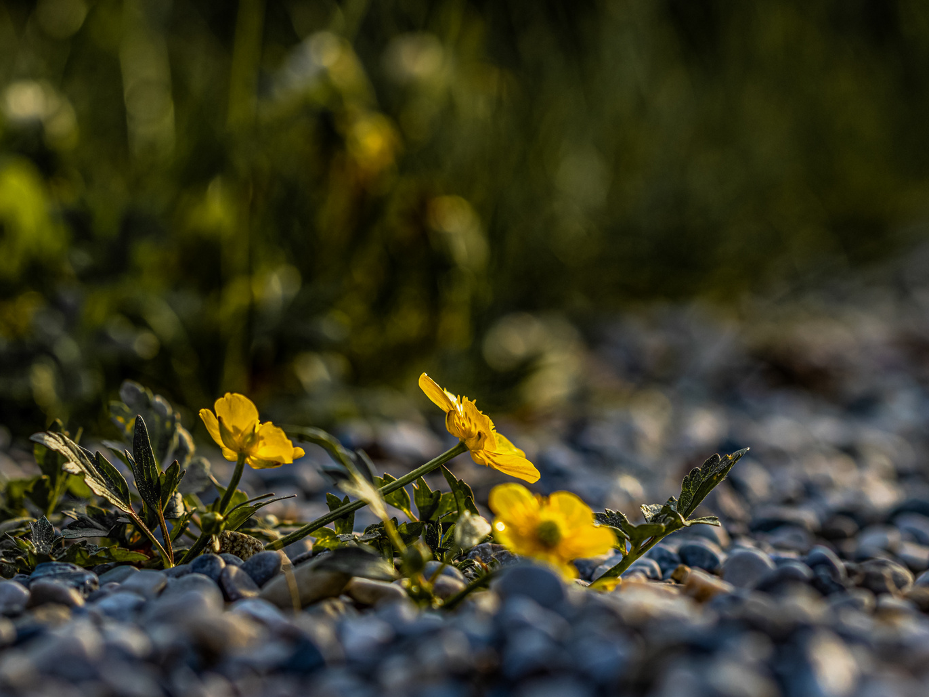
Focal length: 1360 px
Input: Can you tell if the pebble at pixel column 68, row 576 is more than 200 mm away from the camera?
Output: yes
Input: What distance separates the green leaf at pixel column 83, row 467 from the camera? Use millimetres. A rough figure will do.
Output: 258 mm
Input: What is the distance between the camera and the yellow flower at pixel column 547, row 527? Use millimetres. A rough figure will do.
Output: 248 mm
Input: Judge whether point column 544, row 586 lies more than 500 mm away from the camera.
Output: no
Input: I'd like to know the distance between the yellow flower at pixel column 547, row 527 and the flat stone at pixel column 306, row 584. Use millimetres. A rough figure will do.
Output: 45 mm
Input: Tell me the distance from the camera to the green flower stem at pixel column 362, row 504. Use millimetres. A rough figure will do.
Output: 251 mm
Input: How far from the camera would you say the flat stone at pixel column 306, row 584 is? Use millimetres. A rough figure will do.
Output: 249 mm
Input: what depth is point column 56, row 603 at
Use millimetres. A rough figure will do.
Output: 245 mm
